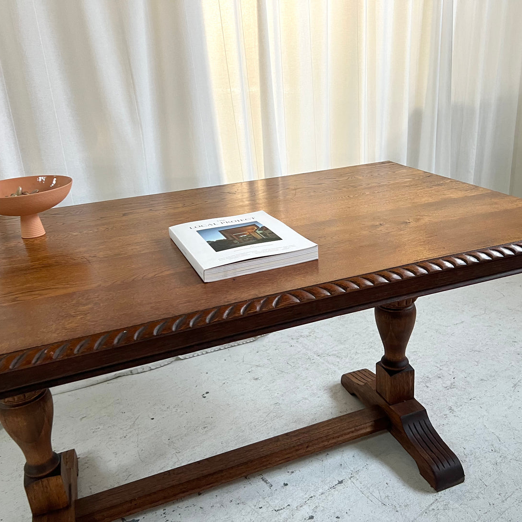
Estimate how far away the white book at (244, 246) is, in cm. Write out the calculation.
Endpoints: (192, 266), (316, 243)
Actual size ~ 25.7 cm
Size in the image = sqrt((316 - 192)**2 + (266 - 243)**2) = 126 px
Focal length ~ 550 px
Depth = focal length * actual size / size in the image = 550 * 25.7 / 126 = 112.2 cm
